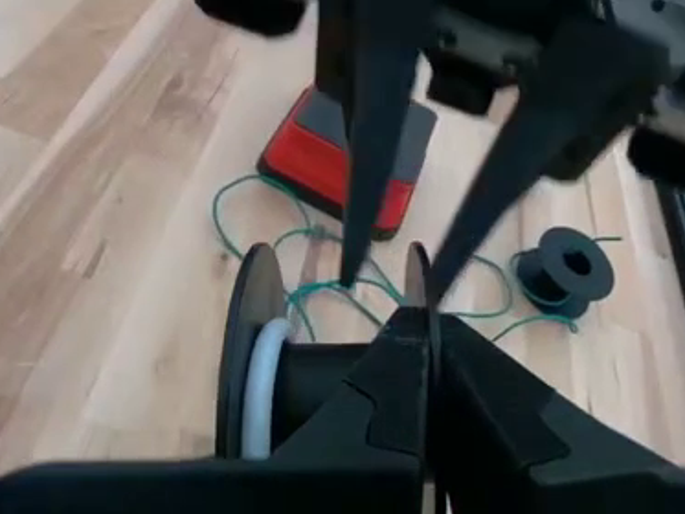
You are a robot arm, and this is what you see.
Q1. Tell me the width of the spool located at (564,270) in the real world. (in millimeters)
A1. 70 millimetres

